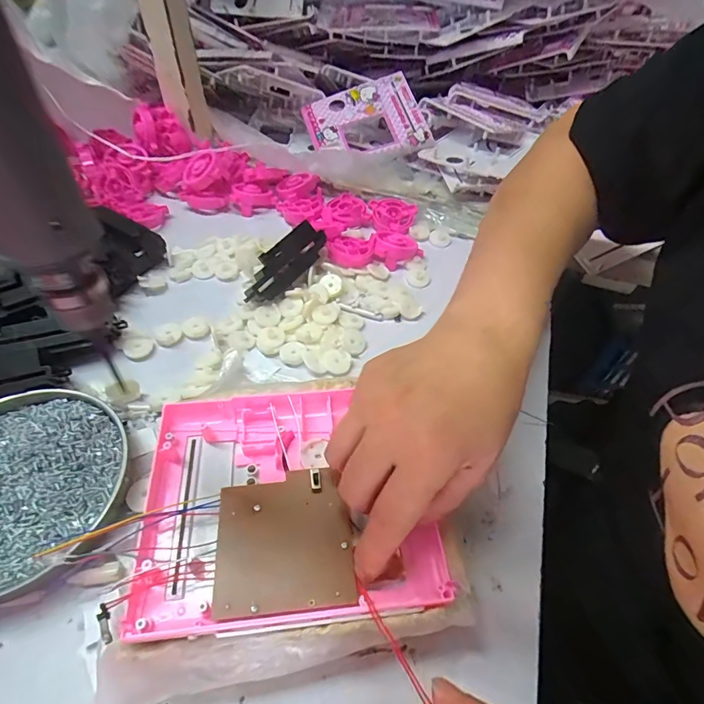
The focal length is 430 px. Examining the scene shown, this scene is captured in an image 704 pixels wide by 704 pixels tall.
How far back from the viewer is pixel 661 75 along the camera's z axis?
0.27m

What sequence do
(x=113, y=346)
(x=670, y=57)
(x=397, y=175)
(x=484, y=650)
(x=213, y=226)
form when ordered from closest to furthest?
(x=484, y=650)
(x=670, y=57)
(x=113, y=346)
(x=213, y=226)
(x=397, y=175)

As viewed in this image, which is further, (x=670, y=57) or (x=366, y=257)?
(x=366, y=257)

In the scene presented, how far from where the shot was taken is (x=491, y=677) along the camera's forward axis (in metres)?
0.23

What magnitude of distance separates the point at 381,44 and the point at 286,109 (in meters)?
0.17

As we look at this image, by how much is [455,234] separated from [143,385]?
361 millimetres

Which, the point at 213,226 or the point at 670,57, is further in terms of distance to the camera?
the point at 213,226

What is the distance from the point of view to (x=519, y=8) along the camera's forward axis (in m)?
0.55

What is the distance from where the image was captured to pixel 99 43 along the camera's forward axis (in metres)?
0.52

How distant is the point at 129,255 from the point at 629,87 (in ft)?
1.42

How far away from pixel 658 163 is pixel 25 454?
44.6 centimetres

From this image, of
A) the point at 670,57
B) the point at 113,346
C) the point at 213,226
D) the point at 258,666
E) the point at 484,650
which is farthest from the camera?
the point at 213,226

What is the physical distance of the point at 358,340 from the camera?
38.0 centimetres

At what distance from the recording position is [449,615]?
221mm

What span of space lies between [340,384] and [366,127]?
1.348 ft

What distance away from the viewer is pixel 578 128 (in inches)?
12.37

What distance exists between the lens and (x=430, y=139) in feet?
1.74

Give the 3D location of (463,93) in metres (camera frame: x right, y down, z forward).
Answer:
(0.146, -0.338, 0.563)

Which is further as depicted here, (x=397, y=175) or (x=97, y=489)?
(x=397, y=175)

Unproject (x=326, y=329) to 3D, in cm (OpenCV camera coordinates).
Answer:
(-2.2, -2.0, 38.4)

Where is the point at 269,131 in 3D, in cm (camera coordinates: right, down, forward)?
(-11.6, -30.9, 60.5)

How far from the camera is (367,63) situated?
0.70m

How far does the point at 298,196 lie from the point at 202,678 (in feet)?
1.49
